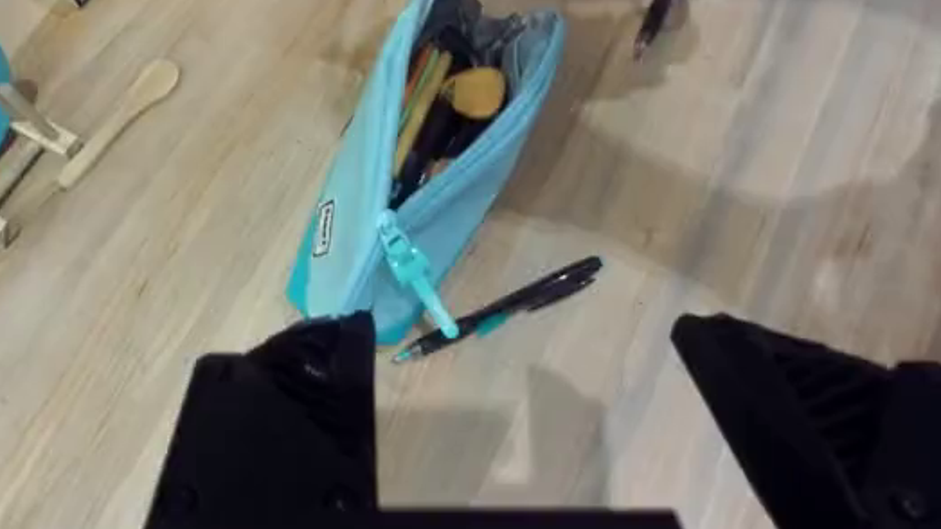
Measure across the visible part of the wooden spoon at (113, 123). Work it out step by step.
Real size ≈ 10.9 cm
Edge pixels: (58, 179), (173, 65)
Size in the image = √((173 − 58)² + (179 − 65)²) = 162 px
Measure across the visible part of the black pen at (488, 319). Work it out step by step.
Real size ≈ 13.7 cm
Edge pixels: (405, 361), (602, 264)
Size in the image = √((602 − 405)² + (361 − 264)²) = 220 px
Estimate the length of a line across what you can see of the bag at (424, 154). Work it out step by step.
Real size ≈ 9.2 cm
Edge pixels: (349, 126), (504, 185)
Size in the image = √((504 − 349)² + (185 − 126)²) = 166 px
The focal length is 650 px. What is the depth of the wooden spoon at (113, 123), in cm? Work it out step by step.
Distance from the camera = focal length × real size / size in the image = 650 × 10.9 / 162 = 43.7 cm
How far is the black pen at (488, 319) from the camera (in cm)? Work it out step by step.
Distance from the camera = focal length × real size / size in the image = 650 × 13.7 / 220 = 40.5 cm
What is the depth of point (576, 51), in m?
0.47
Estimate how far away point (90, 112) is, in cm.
44.3
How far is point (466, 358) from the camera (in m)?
0.40
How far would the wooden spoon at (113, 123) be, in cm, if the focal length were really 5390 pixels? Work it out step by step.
Distance from the camera = focal length × real size / size in the image = 5390 × 10.9 / 162 = 362.7 cm
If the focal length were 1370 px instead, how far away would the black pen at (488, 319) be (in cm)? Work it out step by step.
Distance from the camera = focal length × real size / size in the image = 1370 × 13.7 / 220 = 85.3 cm
